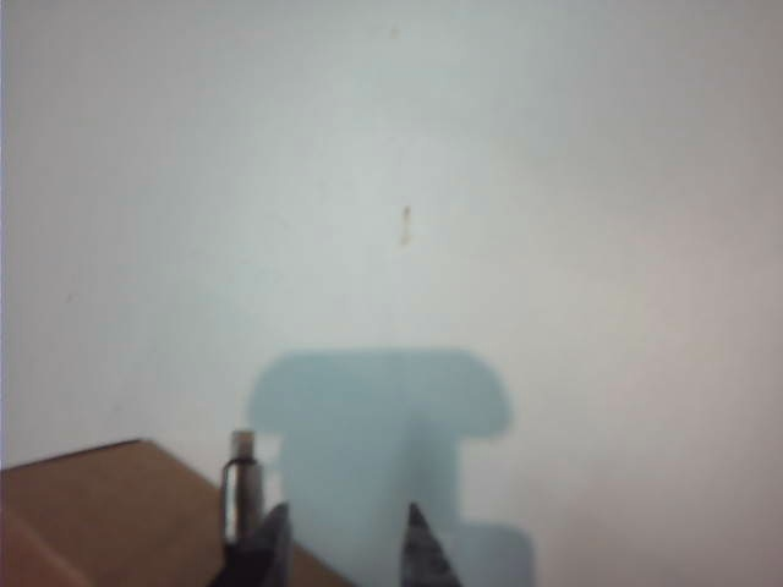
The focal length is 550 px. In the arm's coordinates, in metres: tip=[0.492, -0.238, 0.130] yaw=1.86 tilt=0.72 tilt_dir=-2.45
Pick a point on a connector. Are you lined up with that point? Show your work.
Connector: pixel (242, 491)
Going straight down, the gripper lands at: (461, 454)
Gap right in the picture ≈ -0.035 m
Gap up in the picture ≈ -0.002 m
Picture right, in the arm's axes = (cos(yaw), sin(yaw)) = (cos(1.86), sin(1.86)) = (-0.285, 0.958)
Picture up, in the arm's axes = (-sin(yaw), cos(yaw)) = (-0.958, -0.285)
Move = gap right × picture right + gap up × picture up = -0.035 × (-0.285, 0.958) + (-0.002) × (-0.958, -0.285) = (0.012, -0.033) m
New position = tip + move = (0.492, -0.238) + (0.012, -0.033) = (0.504, -0.271) m
Length of the move = √(0.012² + (-0.033)²) = 0.035 m
Lined up (within 0.02 m)? 0.035 ≥ 0.02, so no
